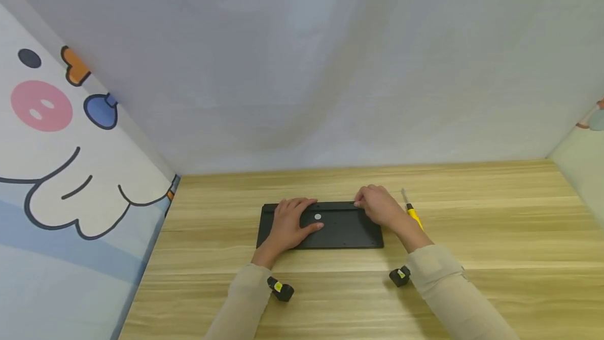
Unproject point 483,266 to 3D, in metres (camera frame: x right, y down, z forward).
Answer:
(0.368, 0.216, 0.508)

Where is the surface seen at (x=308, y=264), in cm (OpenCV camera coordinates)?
(1.3, 22.6, 55.5)

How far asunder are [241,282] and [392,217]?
0.303 metres

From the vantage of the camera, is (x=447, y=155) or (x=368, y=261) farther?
(x=447, y=155)

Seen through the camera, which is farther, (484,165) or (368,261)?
(484,165)

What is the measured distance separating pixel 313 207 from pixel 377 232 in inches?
6.22

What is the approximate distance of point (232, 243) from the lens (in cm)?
60.8

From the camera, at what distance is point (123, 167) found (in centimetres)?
57.7

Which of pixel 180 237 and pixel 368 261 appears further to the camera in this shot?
pixel 180 237

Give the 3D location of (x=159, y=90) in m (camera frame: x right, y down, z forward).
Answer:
(-0.300, -0.186, 0.561)

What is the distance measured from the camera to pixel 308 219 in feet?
2.036

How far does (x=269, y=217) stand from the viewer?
24.84 inches

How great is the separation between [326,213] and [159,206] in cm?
42.6

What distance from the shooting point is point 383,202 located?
514mm

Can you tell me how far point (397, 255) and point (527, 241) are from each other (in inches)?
10.97

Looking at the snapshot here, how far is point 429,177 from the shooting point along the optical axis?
648 mm

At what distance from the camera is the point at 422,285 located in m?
0.412

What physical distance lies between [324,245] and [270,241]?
126 mm

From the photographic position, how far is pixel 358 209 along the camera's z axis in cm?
62.0

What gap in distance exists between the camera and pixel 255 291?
431 millimetres

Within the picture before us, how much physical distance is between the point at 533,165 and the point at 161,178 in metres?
0.954
